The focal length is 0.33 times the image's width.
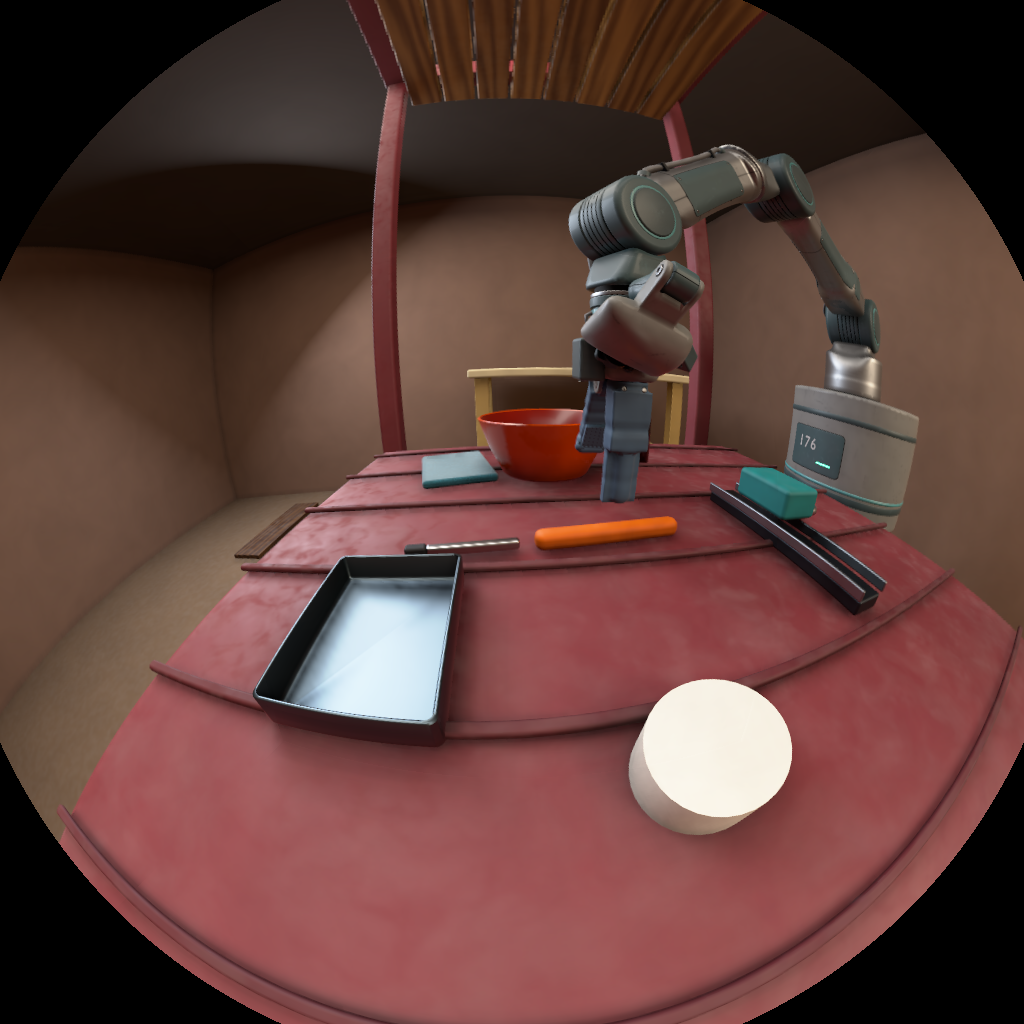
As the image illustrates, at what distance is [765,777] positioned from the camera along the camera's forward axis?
80mm

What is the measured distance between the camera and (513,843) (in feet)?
0.305

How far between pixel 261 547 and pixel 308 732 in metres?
2.102

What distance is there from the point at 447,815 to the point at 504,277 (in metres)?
2.759

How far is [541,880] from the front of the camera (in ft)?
0.248

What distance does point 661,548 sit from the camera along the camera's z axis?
0.320 meters

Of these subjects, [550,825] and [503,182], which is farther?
[503,182]

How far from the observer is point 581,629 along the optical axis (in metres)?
0.223

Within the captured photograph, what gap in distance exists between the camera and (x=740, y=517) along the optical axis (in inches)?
14.20

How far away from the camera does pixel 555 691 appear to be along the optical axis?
17.4 cm

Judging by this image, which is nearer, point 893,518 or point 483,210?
point 893,518

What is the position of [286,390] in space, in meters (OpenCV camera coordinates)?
(-1.933, -1.041, 2.326)

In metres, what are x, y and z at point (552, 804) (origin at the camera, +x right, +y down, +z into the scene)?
(0.018, 0.130, 0.110)

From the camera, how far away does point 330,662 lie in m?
0.186

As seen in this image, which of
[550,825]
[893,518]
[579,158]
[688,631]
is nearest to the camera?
[550,825]

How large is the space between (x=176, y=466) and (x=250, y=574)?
2.991m

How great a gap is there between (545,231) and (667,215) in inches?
103.44

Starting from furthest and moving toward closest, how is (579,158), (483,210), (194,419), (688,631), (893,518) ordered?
(194,419) > (483,210) > (579,158) > (893,518) > (688,631)

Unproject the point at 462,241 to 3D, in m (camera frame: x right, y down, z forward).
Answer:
(-0.375, -2.050, 1.975)

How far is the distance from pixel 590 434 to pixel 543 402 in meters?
2.283

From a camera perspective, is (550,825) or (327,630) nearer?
(550,825)

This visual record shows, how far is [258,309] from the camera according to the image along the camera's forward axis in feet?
6.561

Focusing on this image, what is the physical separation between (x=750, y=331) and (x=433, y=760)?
9.381 feet
